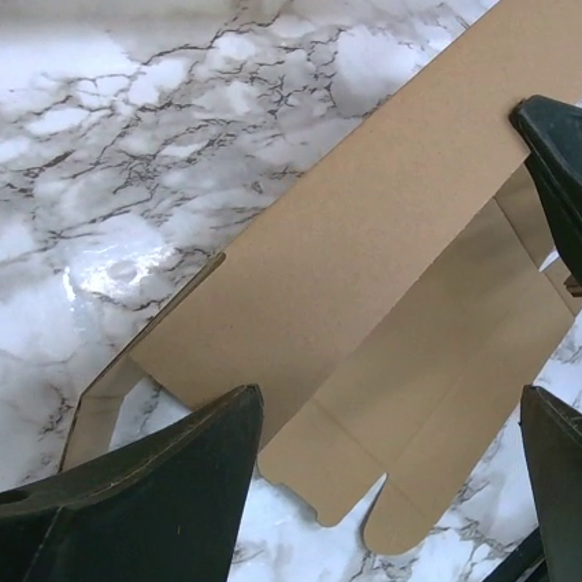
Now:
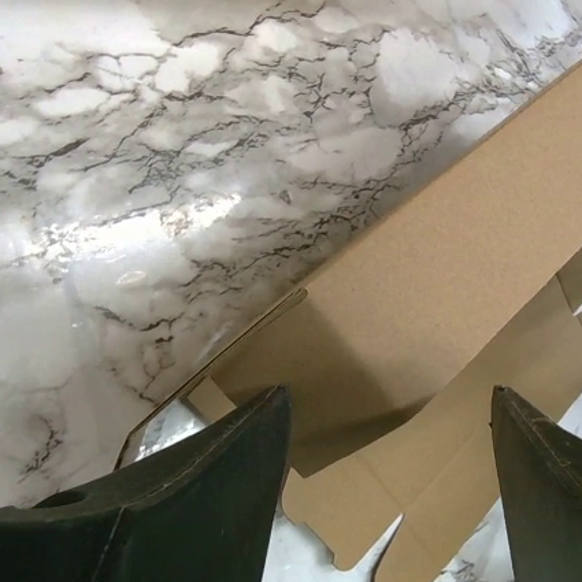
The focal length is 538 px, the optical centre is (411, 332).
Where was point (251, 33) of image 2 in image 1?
[212, 46]
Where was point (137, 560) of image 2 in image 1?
on the gripper
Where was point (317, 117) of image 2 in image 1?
[281, 114]
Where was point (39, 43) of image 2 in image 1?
[26, 75]
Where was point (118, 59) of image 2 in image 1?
[95, 81]
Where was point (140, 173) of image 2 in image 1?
[122, 176]
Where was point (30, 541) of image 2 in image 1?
on the gripper
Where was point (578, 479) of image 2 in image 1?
on the gripper
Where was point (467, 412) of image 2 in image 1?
[457, 377]
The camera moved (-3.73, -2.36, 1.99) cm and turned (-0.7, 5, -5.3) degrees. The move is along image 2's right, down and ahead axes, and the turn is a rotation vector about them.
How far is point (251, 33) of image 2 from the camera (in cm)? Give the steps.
In image 1: (212, 46)
Lens distortion: small
Without the rotation = (212, 46) rotated by (0.7, -5, 5.3) degrees = (184, 7)
Parallax in x = 184 - 251 = -67 px
Pixels from centre = 184 - 411 = -227 px
Depth = (focal length * move right - pixels from centre * move ahead) / parallax = (538 * (-3.73) - (-227) * 1.99) / (-67) = (-2006.74 - (-451.73)) / (-67) = -1555.01 / (-67) = 23.2 cm
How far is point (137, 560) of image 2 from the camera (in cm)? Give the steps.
In image 1: it moves with the camera, so can't triangulate
Depth: about 6.7 cm
